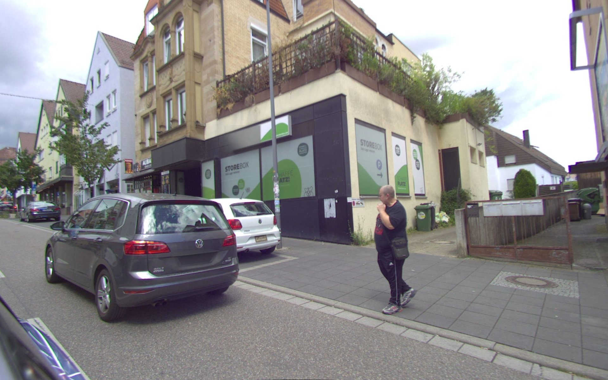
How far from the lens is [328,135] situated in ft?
33.5

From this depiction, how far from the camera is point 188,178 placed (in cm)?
1778

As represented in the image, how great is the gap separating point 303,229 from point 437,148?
10173mm

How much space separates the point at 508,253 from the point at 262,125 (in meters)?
8.74

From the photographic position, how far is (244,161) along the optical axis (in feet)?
42.7

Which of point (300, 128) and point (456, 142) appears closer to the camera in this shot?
point (300, 128)

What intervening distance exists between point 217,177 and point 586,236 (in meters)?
14.3

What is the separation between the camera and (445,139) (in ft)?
56.7

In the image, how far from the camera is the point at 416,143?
48.5 feet

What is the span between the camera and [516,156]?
34869mm

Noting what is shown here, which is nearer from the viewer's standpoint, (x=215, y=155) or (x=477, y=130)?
(x=215, y=155)

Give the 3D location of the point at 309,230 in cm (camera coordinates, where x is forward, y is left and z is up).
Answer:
(1064, -35, -134)

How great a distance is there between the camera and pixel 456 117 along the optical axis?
16843 millimetres

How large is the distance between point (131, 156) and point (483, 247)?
891 inches

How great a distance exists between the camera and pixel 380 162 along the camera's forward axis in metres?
11.8

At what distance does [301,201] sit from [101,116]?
23664mm

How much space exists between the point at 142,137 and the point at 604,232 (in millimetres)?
23347

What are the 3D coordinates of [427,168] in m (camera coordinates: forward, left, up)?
(15.55, -6.31, 0.97)

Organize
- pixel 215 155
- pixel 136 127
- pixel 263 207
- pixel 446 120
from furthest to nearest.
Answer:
pixel 136 127 > pixel 446 120 > pixel 215 155 > pixel 263 207

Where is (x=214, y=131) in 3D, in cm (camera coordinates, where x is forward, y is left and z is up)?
(1476, 398, 258)

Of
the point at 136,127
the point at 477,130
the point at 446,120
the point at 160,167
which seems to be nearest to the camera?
the point at 160,167

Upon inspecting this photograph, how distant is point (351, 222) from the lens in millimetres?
9605
